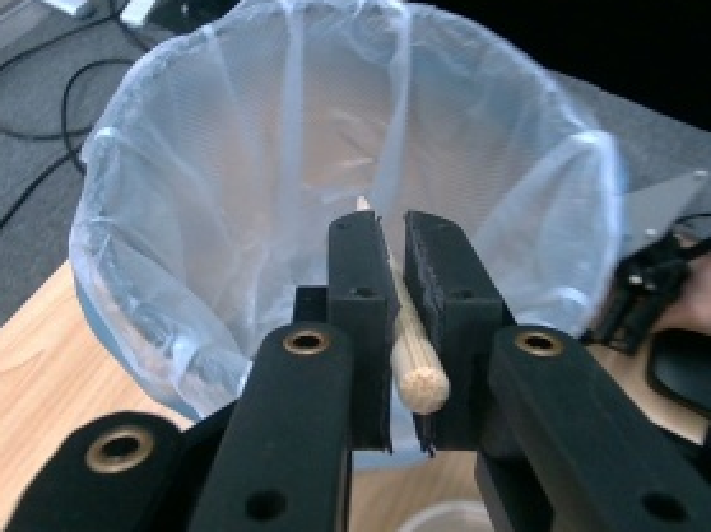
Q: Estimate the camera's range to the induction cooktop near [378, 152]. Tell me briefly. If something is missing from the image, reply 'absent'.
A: absent
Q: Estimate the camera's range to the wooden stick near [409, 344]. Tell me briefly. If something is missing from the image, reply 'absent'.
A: The wooden stick near [409, 344] is at a depth of 3.5 inches.
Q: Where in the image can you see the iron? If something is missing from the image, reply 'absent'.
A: absent
